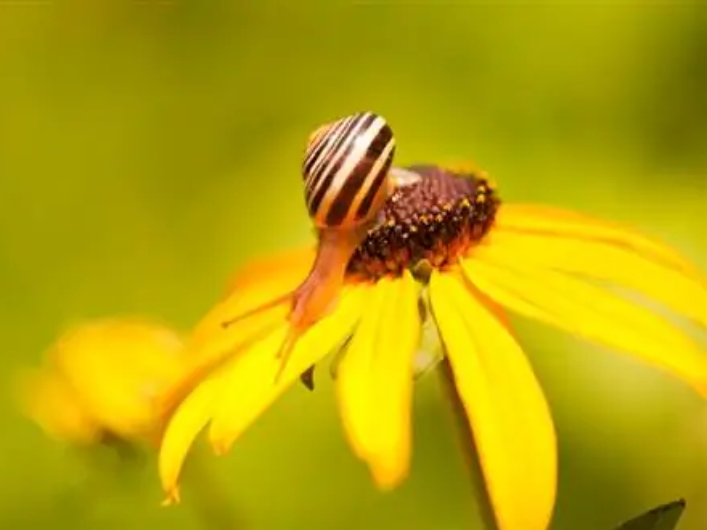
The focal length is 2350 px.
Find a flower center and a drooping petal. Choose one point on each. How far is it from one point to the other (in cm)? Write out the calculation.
Flower center: at (428, 224), depth: about 28.0 cm
Drooping petal: at (381, 379), depth: about 26.7 cm
Gap across the image: about 1.9 cm
Depth gap = 28.0 - 26.7 = 1.3 cm
Straight-line distance = sqrt(gap across the image^2 + depth gap^2) = sqrt(1.9^2 + 1.3^2) = 2.3 cm
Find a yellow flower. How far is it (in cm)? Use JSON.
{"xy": [106, 381], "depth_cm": 32.5}
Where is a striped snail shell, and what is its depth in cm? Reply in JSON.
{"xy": [347, 171], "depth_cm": 27.6}
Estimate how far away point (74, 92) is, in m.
0.42
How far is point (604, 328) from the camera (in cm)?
27.0
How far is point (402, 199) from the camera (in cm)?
28.3
